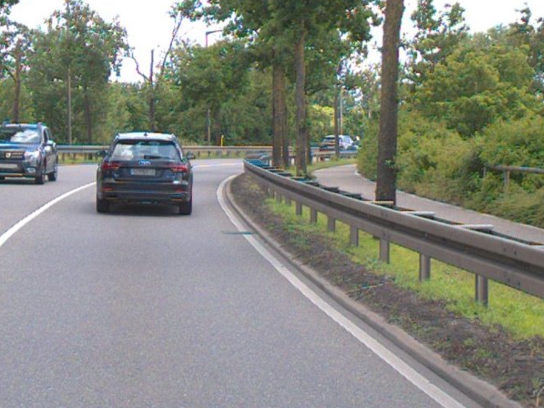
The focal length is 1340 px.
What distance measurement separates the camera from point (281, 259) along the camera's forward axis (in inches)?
662

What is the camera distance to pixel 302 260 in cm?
1617

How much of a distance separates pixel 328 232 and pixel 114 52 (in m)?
45.9

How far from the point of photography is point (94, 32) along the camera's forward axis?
64475 mm

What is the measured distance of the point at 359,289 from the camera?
12747 mm

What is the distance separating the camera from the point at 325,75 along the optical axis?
2088 inches

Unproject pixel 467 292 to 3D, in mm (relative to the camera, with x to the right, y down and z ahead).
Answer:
(1712, 735, 12074)

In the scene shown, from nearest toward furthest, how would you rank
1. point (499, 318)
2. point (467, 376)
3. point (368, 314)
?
1. point (467, 376)
2. point (499, 318)
3. point (368, 314)

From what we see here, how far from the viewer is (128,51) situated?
67003mm

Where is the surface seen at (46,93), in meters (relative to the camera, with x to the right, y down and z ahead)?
(-13.12, -6.15, 77.41)

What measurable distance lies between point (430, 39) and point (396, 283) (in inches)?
1609

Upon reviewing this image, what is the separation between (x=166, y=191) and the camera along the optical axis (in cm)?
2338

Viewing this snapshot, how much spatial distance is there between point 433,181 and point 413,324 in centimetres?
1984

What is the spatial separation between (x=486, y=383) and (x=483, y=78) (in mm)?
37212

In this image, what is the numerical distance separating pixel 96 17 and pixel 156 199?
42.5 m

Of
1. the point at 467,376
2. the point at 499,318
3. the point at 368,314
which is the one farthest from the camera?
the point at 368,314

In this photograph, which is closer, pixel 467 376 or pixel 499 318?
pixel 467 376

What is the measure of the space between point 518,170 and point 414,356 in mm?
15334

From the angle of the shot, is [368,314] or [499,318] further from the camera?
[368,314]

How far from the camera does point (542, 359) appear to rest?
8541 millimetres

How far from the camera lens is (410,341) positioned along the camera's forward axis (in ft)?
32.4

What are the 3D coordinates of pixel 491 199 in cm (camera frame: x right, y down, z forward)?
(394, -9, 2461)
